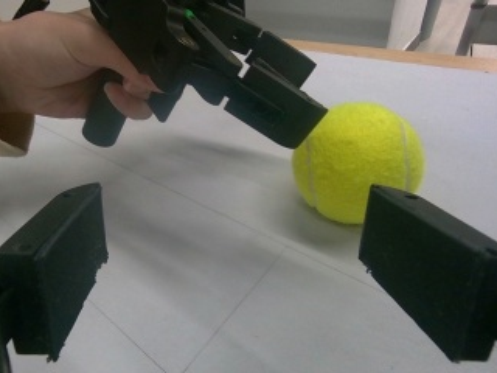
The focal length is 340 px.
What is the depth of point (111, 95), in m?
0.203
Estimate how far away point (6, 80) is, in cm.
20.8
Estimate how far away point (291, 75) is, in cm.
22.8
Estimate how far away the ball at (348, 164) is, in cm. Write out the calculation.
Actual span ≈ 6.5 cm
Edge pixels: (300, 192), (412, 127)
Span in the image = √((412 - 300)² + (192 - 127)²) = 129 px
Depth = focal length · actual span / span in the image = 340 · 6.5 / 129 = 17.1 cm
